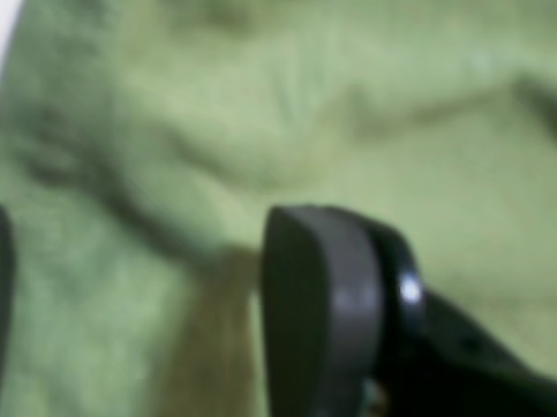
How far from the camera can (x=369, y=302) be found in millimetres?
86

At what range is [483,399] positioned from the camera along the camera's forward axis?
3.02 inches

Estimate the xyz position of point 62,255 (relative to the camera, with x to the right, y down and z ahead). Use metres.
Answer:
(-0.039, 0.008, 0.109)

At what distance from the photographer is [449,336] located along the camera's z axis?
0.281ft

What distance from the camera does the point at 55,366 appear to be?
0.12 m

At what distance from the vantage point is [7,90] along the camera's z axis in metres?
0.11

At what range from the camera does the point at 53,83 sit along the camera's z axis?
0.349 feet

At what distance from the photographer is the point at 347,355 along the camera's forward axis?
8.5 centimetres

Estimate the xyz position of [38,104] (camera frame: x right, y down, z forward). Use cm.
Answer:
(-4.1, -1.8, 10.6)

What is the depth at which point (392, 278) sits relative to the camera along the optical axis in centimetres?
8.8

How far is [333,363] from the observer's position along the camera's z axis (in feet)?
0.28

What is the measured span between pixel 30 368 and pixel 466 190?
105 mm

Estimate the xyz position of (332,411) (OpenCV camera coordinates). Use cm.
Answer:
(0.7, 2.8, 8.8)
